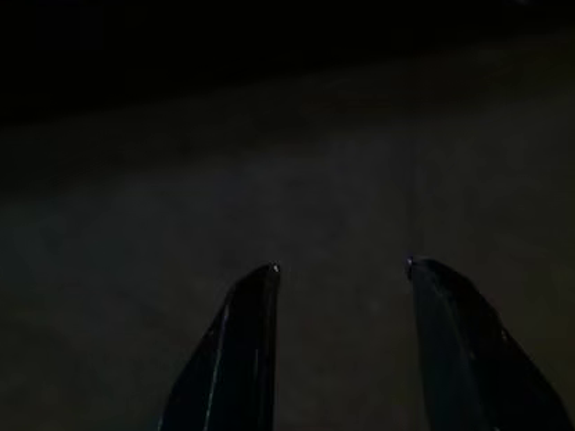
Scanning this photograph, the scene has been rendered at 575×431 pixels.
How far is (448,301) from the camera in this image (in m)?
0.089

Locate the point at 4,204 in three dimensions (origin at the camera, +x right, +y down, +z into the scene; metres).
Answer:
(-0.154, -0.006, 0.308)

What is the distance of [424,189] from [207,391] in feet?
0.997

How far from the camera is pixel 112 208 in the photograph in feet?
1.051

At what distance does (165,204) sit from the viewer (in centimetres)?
32.5

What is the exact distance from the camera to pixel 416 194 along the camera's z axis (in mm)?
358

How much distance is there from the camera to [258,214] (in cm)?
34.0

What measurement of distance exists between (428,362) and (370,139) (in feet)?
0.844

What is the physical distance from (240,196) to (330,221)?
2.39 inches

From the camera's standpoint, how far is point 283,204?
341 mm

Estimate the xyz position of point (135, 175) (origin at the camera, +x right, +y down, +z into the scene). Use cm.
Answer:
(-8.5, -2.3, 31.5)

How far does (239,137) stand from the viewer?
320mm

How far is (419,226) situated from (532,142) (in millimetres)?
93

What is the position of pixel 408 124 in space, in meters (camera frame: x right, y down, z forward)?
(0.074, -0.057, 0.339)

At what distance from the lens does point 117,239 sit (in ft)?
1.077

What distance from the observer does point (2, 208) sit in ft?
1.013

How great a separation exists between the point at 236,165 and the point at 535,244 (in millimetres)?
226
